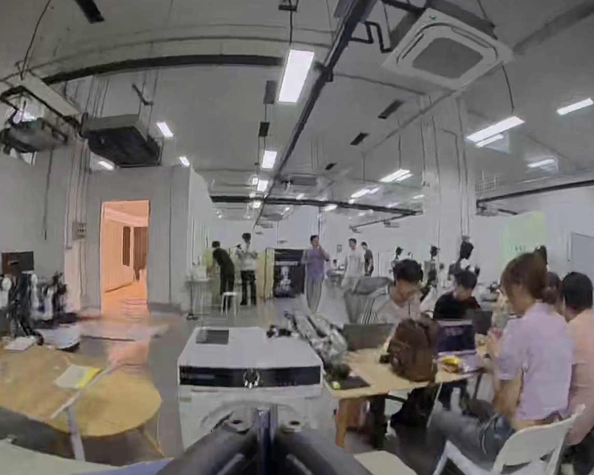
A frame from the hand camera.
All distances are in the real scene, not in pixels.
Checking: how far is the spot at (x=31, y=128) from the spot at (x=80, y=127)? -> I get 97.2 centimeters.
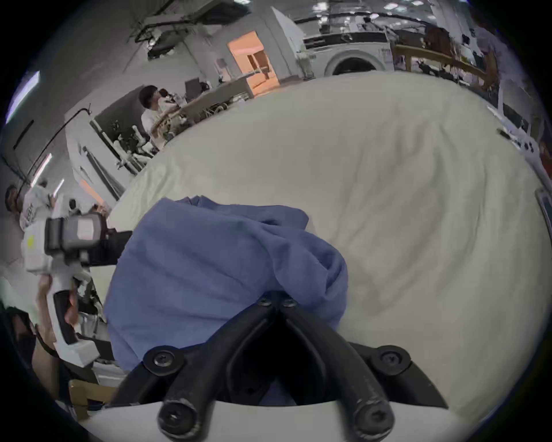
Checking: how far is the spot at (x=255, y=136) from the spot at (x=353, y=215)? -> I get 25.8 centimeters.
